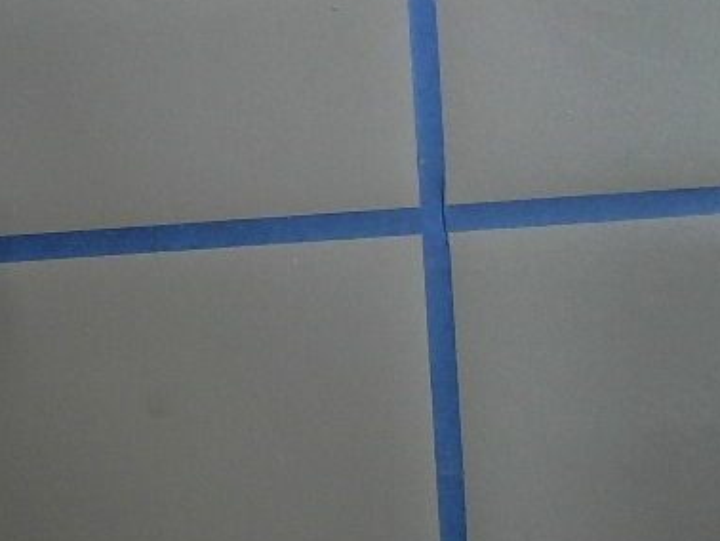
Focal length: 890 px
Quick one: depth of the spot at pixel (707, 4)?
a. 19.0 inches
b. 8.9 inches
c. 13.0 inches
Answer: c. 13.0 inches
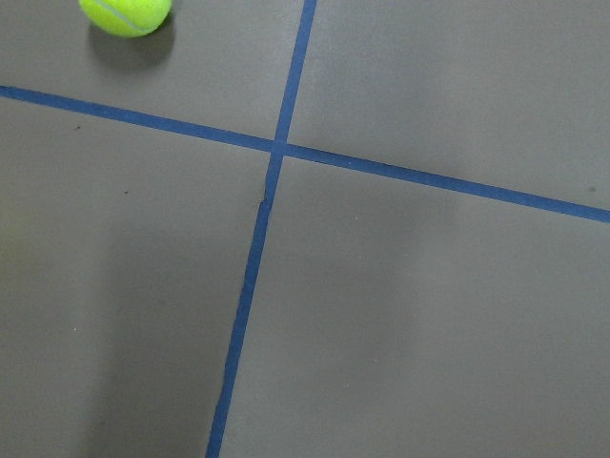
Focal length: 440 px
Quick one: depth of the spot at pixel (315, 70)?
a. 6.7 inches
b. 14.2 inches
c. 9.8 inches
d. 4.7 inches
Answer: b. 14.2 inches
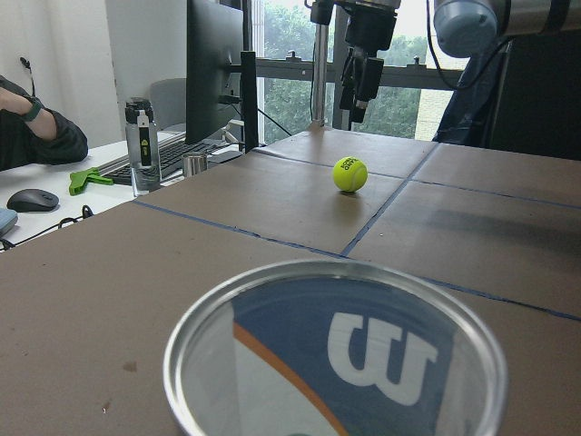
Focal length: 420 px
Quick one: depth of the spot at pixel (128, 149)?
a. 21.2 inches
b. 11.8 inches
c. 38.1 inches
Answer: c. 38.1 inches
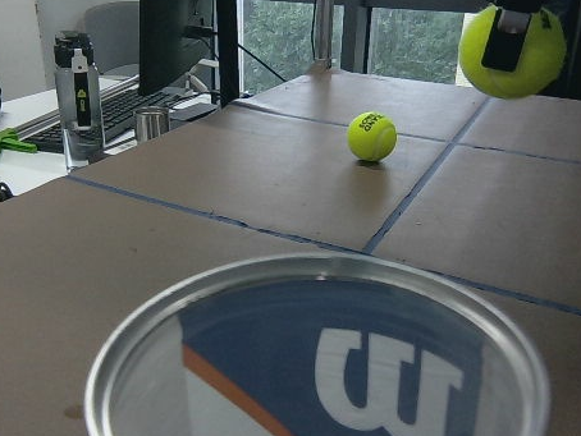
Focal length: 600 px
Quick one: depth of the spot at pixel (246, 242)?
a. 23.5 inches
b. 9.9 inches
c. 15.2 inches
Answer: a. 23.5 inches
